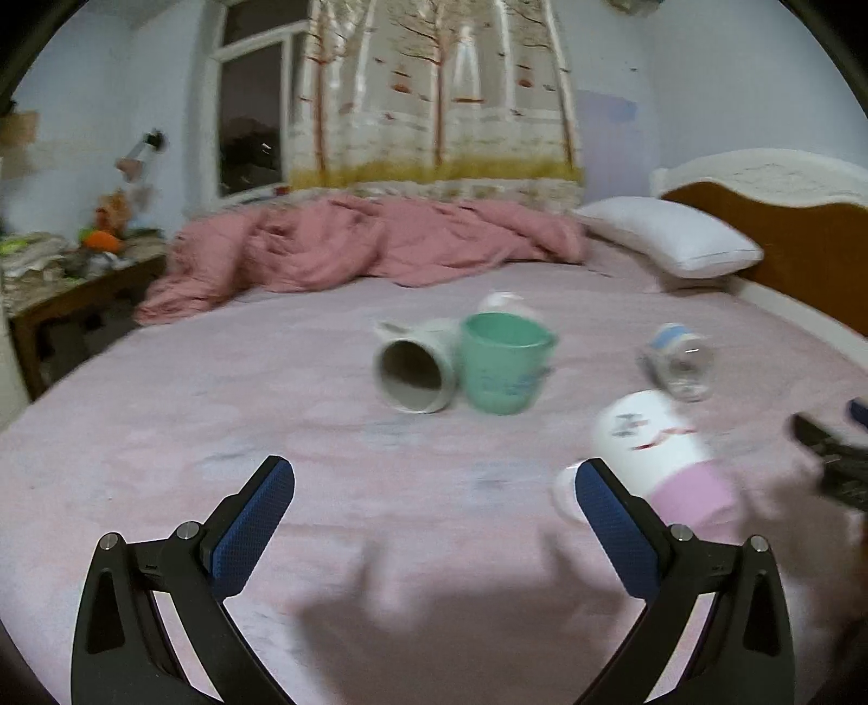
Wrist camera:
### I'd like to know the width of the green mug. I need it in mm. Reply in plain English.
Looks like 89 mm.

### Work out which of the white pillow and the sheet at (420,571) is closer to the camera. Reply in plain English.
It looks like the sheet is nearer.

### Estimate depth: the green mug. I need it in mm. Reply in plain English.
Somewhere near 300 mm.

